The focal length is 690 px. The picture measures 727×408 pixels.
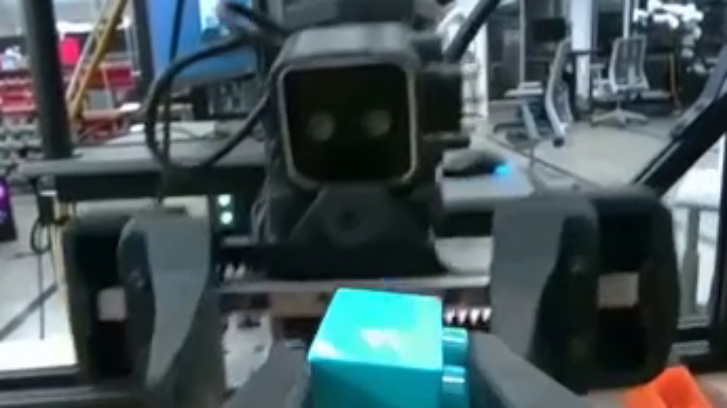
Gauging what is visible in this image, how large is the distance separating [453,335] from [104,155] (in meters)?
1.077

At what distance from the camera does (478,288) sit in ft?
0.699

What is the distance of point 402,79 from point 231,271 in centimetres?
8.3

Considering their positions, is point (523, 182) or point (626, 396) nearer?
point (626, 396)

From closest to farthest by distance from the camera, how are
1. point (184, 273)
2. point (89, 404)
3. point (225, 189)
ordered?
point (184, 273) → point (89, 404) → point (225, 189)

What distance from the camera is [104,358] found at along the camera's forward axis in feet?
0.712

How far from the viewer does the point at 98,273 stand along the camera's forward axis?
212mm

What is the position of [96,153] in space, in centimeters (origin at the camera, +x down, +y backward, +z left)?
(-8.3, -111.7, 44.5)

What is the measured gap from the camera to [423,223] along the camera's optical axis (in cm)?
22.7

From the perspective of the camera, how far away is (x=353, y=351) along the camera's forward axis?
99 mm

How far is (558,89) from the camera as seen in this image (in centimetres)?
519.2

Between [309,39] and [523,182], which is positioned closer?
[309,39]

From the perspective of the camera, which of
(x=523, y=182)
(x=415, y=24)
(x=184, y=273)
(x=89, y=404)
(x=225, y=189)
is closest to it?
(x=184, y=273)

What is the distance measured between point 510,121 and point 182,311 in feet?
16.798

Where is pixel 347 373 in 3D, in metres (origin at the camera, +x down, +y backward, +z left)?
(0.024, -0.097, 0.002)

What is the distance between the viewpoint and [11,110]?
5.108 metres

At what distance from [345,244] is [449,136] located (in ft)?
0.171

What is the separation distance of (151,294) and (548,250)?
0.366 ft

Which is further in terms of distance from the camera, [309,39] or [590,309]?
[309,39]

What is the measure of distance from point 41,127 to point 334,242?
39.58 inches

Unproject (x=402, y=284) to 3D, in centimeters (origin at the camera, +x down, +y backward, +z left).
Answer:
(2.5, -21.5, -1.2)

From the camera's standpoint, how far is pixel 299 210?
9.15 inches

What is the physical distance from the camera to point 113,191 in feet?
3.438
